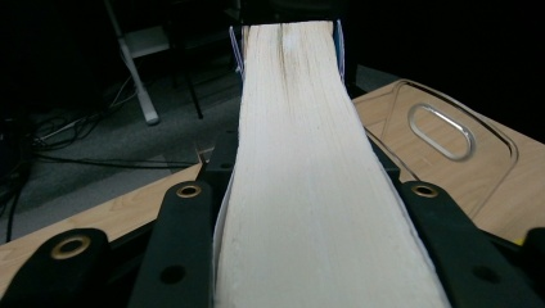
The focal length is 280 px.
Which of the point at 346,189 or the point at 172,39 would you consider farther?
the point at 172,39

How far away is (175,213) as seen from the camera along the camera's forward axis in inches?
2.61

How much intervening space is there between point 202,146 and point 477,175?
4.080ft

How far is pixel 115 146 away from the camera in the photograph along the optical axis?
147.2cm

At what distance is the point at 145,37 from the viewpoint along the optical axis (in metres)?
1.669

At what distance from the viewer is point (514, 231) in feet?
1.079

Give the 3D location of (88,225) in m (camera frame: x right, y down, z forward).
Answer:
(-0.239, 0.092, 0.359)

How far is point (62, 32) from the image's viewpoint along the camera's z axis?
1.218 meters

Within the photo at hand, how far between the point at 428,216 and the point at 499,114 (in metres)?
1.232

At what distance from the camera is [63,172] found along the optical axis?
1.349m

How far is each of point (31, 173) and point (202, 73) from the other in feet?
3.812

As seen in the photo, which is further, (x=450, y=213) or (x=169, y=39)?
(x=169, y=39)

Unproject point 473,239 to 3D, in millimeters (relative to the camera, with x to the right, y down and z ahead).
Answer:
(42, 18, 58)

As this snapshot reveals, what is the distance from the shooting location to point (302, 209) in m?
0.068

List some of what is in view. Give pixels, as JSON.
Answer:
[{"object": "slot handle", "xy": [444, 131]}]

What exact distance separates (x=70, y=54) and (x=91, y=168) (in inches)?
21.44

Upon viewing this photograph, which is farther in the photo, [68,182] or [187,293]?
[68,182]

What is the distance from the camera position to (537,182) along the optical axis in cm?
38.0
